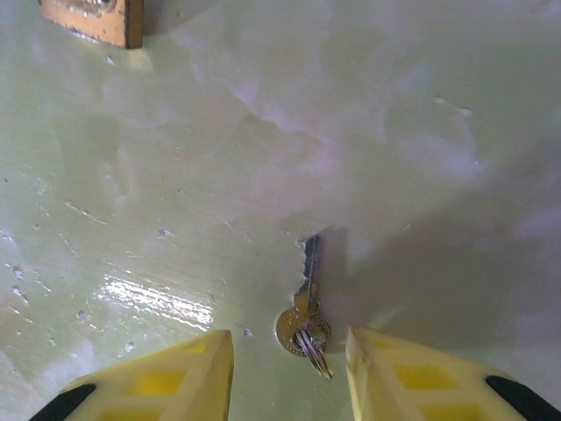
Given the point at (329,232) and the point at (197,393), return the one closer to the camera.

point at (197,393)

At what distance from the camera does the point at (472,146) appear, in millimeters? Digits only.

91

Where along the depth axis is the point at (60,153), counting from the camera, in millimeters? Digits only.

109

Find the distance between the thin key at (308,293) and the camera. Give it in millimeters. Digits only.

98

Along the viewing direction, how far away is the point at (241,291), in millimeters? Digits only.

101

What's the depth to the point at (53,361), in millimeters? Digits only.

111

